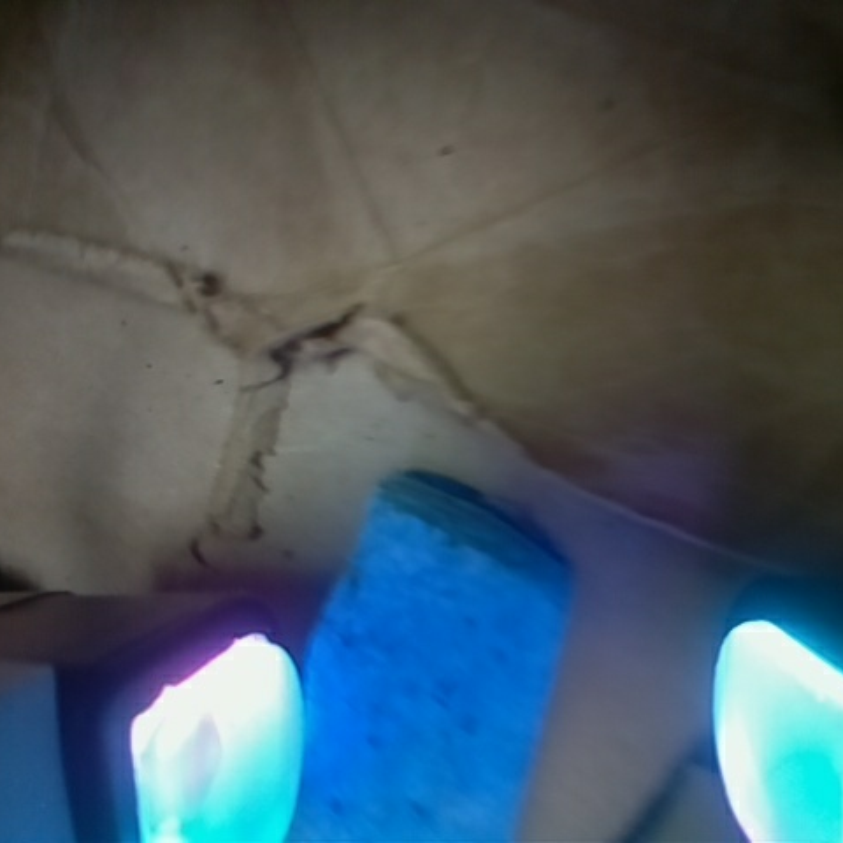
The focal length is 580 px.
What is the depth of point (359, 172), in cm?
7.4
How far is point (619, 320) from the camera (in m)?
0.07
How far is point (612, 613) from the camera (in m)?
0.08
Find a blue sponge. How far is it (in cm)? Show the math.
Pixel: (431, 666)
Edge pixels: (309, 644), (549, 698)
Apparent span = sqrt((549 - 309)^2 + (698 - 644)^2) = 246 px
Actual span ≈ 3.3 cm
Distance from the camera = focal length * actual span / apparent span = 580 * 3.3 / 246 = 7.8 cm
